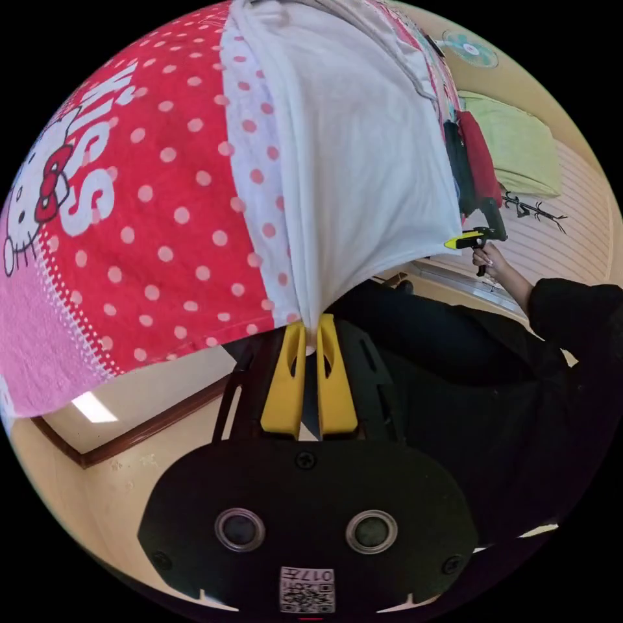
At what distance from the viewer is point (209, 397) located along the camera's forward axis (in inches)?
29.33

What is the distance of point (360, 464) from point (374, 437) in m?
0.015

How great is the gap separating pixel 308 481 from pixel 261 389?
0.043 m

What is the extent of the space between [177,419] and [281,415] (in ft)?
3.042

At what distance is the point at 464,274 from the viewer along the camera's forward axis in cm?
151.2

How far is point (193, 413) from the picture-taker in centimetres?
67.8

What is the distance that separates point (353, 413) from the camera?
0.066m

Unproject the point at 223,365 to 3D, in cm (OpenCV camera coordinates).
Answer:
(-44.2, 22.9, 80.9)

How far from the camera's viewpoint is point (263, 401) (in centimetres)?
6.9

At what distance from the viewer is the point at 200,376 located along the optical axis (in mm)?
730

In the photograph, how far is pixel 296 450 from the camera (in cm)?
4.8

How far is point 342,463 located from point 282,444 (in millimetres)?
20

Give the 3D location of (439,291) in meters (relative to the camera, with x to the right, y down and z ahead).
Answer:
(1.224, -0.255, 1.540)

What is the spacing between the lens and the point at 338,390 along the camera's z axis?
0.243 ft

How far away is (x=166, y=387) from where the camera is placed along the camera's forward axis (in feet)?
1.996

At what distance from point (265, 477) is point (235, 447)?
0.046 ft

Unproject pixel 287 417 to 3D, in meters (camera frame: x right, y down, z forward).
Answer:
(-0.010, 0.039, 0.065)

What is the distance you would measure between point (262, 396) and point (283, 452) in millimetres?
28
